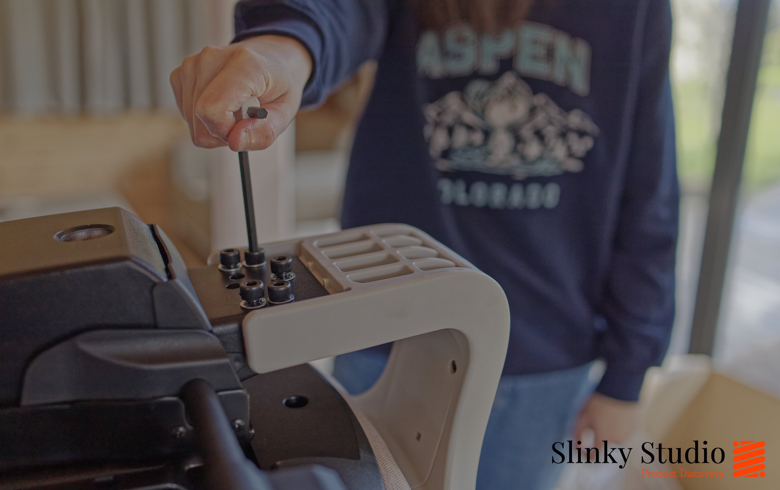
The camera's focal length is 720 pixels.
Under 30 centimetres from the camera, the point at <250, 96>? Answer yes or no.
No.

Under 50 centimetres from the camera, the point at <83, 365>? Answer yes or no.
Yes.

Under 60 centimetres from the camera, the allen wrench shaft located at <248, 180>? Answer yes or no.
Yes.

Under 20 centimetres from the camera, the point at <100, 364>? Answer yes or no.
No.

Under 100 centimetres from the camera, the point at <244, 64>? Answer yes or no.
Yes.

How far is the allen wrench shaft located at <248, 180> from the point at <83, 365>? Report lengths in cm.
approx 14.4 centimetres

